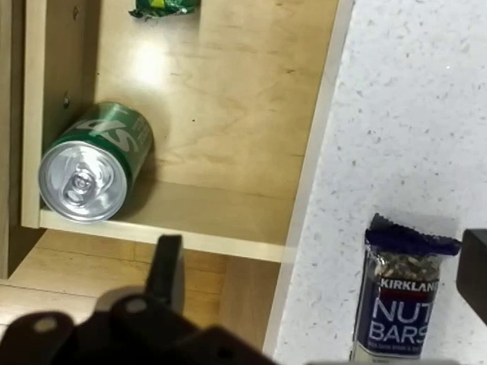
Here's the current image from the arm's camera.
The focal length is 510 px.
the green Sprite can located at (94, 160) distance from viewpoint ... 30 centimetres
the green Sprite can located at (94, 160) width ... 5 centimetres
